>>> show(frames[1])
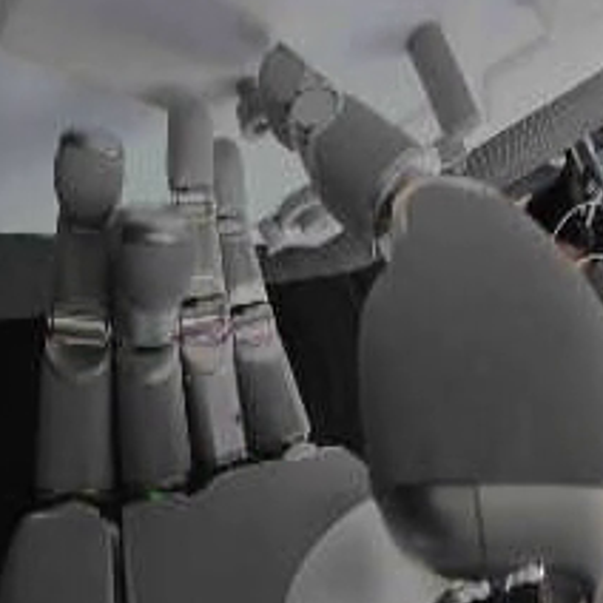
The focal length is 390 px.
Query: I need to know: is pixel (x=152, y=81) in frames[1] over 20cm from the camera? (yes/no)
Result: No.
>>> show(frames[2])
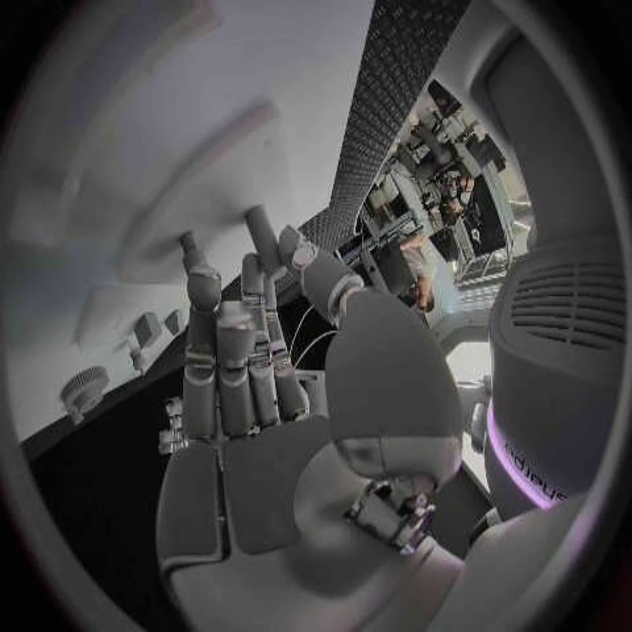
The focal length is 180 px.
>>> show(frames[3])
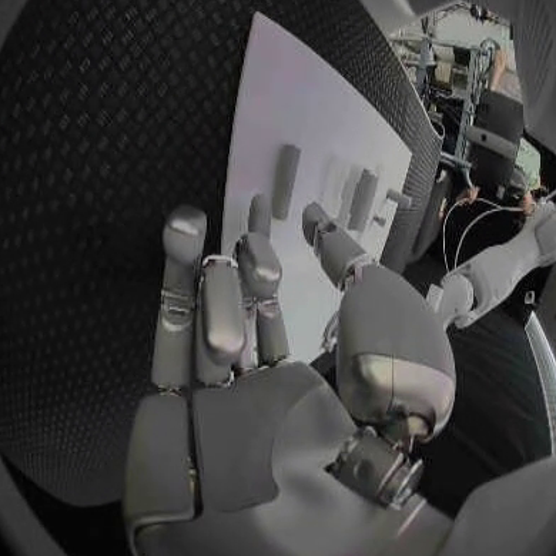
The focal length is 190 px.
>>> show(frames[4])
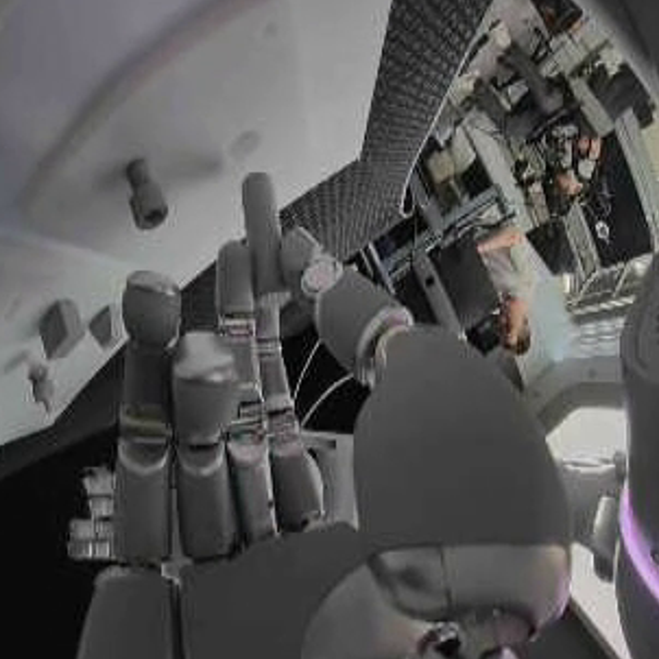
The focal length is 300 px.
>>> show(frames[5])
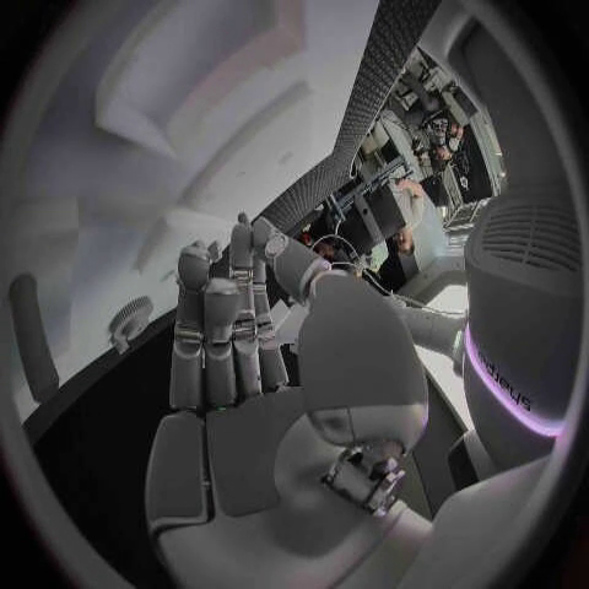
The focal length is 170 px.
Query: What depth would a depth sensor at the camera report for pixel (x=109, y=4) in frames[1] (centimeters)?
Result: It's roughly 7.7cm from the lens.
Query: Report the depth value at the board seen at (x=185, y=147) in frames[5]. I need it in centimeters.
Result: Roughly 6.4cm from the viewpoint.
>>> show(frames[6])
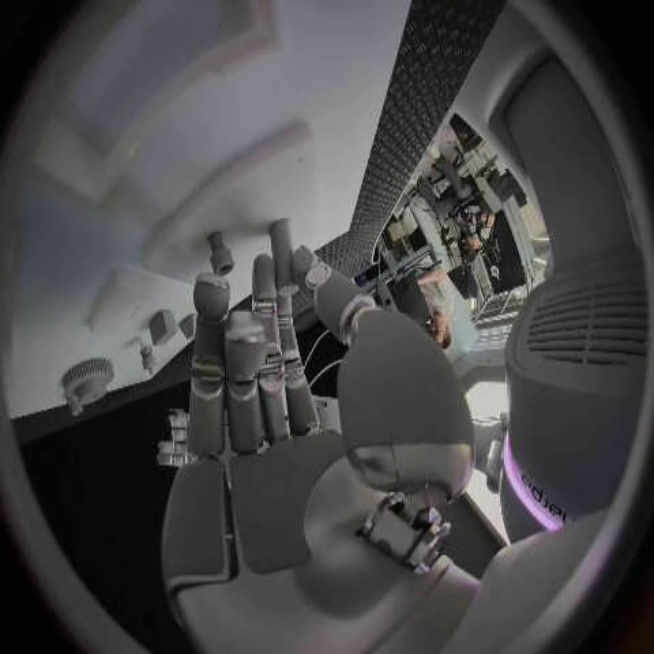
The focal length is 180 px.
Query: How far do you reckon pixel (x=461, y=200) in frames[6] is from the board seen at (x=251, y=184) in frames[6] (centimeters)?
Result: Roughly 274.8cm.
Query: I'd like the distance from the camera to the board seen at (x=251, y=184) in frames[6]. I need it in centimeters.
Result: Somewhere near 8.4cm.
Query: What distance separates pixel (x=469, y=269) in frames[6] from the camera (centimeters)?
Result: 237.4cm.
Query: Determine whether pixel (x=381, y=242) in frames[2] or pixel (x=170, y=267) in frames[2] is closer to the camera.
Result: Should be pixel (x=170, y=267) in frames[2].
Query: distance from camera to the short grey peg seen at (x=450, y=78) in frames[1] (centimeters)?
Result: That's 12.5cm.
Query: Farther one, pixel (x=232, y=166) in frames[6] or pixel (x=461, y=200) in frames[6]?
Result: Pixel (x=461, y=200) in frames[6].
